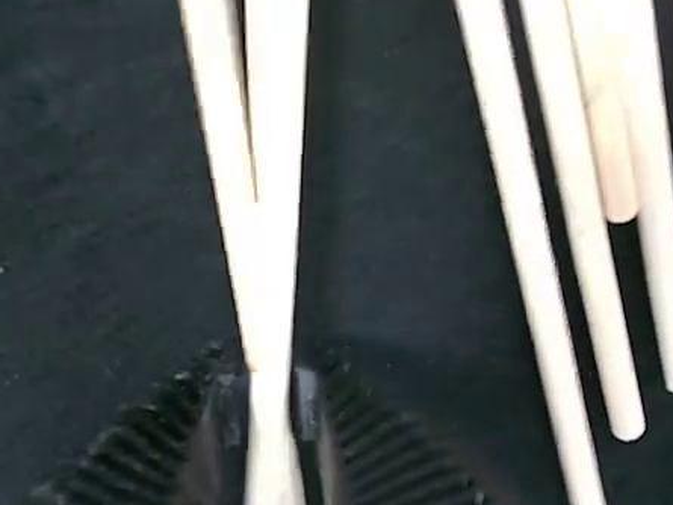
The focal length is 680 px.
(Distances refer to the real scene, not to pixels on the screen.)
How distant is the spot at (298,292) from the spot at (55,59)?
I'd say 5.1 cm.
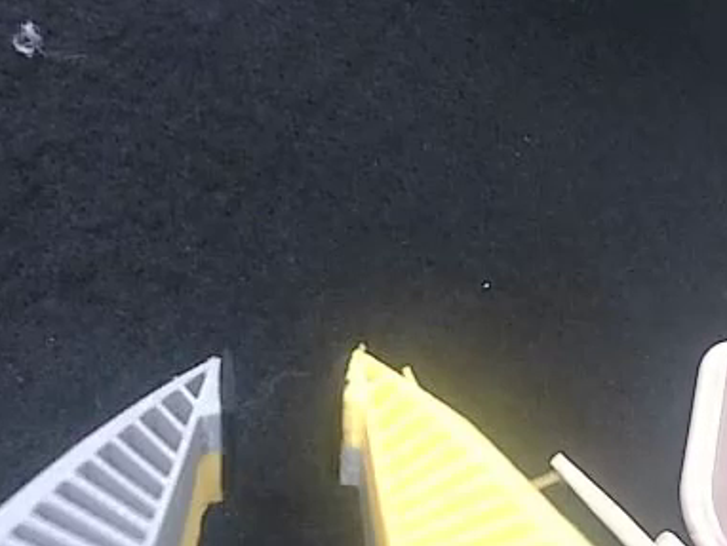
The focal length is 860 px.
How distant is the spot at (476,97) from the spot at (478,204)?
I'd say 3.8 cm.
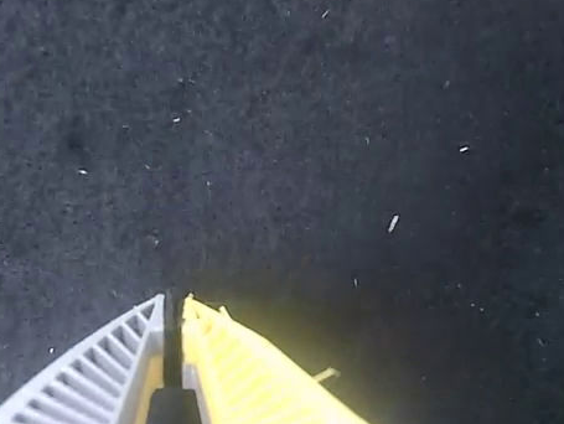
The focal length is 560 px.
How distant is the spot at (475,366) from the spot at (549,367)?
I'd say 1.7 cm.
